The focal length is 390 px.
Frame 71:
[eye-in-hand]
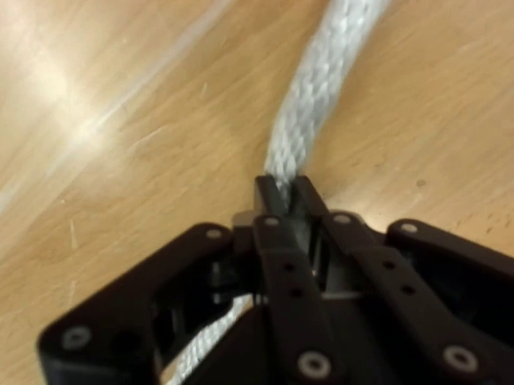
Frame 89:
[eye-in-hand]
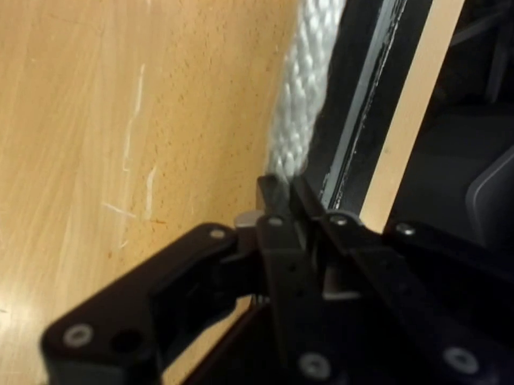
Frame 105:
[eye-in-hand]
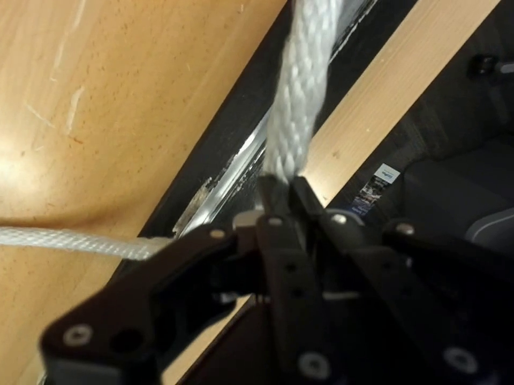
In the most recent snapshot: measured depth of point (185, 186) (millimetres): 288
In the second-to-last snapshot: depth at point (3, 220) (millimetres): 261
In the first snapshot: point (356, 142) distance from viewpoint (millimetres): 163
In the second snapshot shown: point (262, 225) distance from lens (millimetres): 120
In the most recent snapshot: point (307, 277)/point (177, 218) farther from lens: point (177, 218)
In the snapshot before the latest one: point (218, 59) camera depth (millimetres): 295
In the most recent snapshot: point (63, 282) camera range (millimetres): 374
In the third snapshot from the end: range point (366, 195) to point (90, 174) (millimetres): 127
